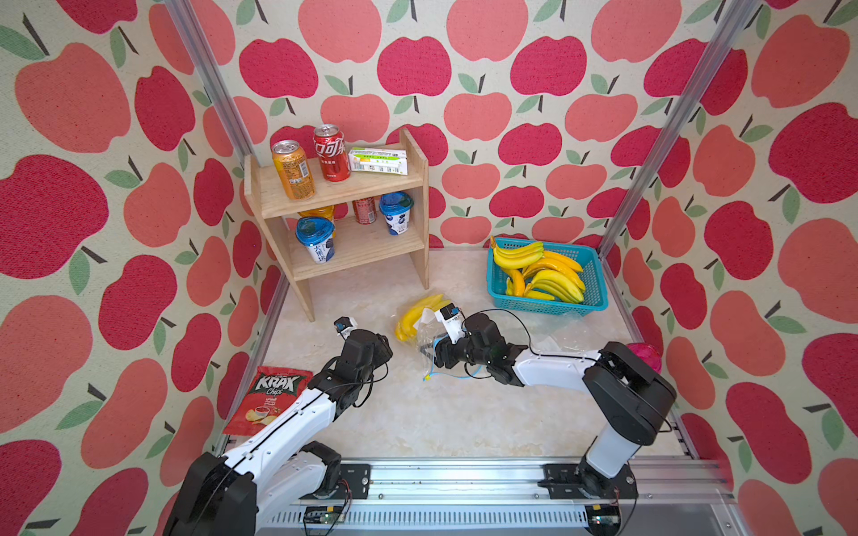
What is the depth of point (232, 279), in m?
0.896
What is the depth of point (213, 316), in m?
0.832
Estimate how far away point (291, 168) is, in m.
0.666
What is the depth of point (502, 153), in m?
0.998
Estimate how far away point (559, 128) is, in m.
0.938
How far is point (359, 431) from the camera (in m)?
0.836
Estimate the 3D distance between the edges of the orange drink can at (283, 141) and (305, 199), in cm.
12.1
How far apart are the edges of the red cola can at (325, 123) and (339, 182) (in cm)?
12.7
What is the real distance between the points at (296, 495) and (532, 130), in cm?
103.7
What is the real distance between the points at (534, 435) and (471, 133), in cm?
84.0
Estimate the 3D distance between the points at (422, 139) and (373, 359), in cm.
64.0
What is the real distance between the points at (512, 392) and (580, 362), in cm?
39.3
